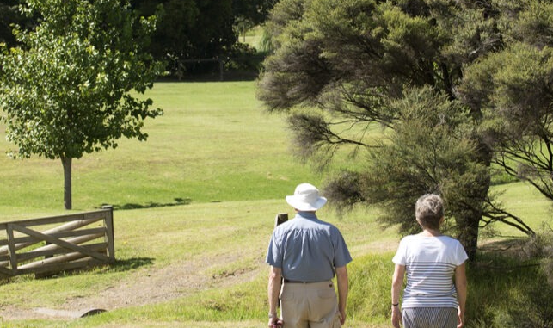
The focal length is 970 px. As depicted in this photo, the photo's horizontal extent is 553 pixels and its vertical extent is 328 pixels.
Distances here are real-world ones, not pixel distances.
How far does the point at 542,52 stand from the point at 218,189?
20364mm

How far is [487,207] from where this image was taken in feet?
61.2

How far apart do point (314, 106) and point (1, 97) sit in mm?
10803

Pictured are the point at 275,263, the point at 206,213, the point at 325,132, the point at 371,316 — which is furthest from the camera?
the point at 206,213

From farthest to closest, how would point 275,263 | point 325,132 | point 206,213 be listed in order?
point 206,213, point 325,132, point 275,263

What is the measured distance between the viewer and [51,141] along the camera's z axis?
29.3 meters

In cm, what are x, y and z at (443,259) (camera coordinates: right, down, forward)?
(143, 82, 834)

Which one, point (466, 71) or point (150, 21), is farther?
point (150, 21)

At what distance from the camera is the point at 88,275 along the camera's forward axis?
21670mm

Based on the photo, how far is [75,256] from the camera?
2258cm

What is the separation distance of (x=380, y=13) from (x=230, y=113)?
3318 cm

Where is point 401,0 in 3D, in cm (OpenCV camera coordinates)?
(276, -362, 2159)

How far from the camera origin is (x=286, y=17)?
82.0ft

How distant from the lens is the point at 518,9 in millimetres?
18204

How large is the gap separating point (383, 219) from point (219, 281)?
166 inches

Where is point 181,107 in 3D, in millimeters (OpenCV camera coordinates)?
(-5581, -3346, 57337)

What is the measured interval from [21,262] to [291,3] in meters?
9.22

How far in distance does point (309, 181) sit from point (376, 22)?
1541cm

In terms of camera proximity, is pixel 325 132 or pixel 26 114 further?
pixel 26 114

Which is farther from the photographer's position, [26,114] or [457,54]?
[26,114]

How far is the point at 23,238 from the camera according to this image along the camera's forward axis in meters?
22.0

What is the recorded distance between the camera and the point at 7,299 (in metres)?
19.3

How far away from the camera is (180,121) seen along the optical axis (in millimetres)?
50853
